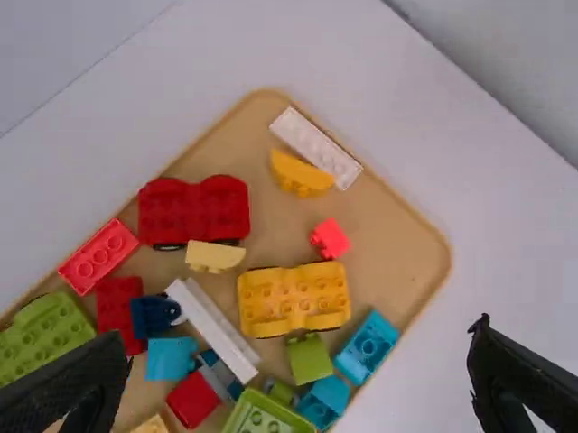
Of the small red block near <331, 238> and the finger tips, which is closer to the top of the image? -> The small red block near <331, 238>.
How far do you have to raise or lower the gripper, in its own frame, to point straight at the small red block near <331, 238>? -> 8.0cm down.
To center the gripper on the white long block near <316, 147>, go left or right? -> Right.
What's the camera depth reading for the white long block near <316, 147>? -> About 34.8cm.
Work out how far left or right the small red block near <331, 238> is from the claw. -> 3.1cm right.
